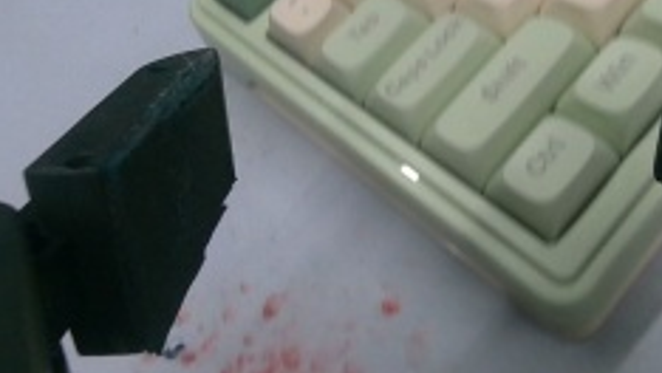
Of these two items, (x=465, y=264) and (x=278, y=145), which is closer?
(x=465, y=264)

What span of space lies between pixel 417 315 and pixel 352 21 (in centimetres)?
7.2

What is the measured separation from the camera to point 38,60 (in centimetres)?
25.8

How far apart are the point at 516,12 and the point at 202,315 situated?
4.39 inches

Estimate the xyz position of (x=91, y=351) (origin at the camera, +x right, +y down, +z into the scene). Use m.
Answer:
(-0.030, 0.021, 0.085)

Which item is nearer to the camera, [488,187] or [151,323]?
[151,323]

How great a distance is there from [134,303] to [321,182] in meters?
0.096

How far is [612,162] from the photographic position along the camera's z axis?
4.57 inches

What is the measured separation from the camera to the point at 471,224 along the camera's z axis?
0.126 meters

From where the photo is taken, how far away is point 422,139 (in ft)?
0.440

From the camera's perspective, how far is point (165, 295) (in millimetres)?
88

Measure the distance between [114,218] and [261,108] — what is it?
0.122m

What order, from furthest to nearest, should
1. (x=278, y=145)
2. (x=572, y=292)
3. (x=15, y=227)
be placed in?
(x=278, y=145)
(x=572, y=292)
(x=15, y=227)

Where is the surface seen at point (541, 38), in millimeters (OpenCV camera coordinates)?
(46, -32, 127)

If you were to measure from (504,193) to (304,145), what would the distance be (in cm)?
7.6

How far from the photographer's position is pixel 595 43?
12.6 centimetres

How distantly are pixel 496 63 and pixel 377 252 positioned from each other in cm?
5.7

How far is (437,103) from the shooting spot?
13.4 centimetres

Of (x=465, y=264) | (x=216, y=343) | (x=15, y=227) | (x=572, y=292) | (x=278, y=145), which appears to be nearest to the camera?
(x=15, y=227)

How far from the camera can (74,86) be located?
240 millimetres

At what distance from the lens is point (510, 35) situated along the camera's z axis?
0.447 ft

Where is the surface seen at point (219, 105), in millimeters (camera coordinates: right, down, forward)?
(-18, -14, 104)

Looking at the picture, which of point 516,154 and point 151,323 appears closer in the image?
point 151,323
